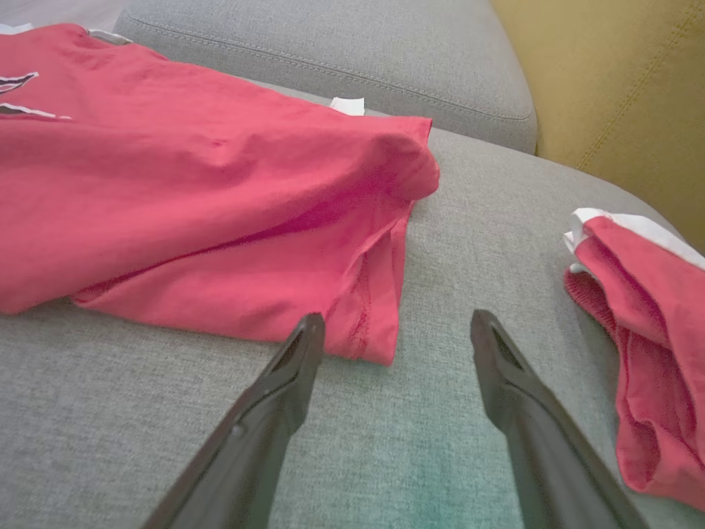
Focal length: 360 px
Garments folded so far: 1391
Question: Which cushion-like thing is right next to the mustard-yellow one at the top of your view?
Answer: The grey one

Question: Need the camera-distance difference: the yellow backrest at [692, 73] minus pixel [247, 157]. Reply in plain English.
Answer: With pixel [247, 157] set to zero depth, the yellow backrest at [692, 73] sits at 176 mm.

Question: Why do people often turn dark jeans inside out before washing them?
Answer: To reduce fading

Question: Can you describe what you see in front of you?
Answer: I see two pieces of red fabric, which look like clothing, on a grey upholstered seat, with grey and mustard-yellow upholstery behind them and the two dark fingers of my gripper in front.

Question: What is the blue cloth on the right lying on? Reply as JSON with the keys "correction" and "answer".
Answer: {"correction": "The cloth on the right is red and white, not blue.", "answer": "a grey upholstered seat"}

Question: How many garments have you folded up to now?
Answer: 1391 garments

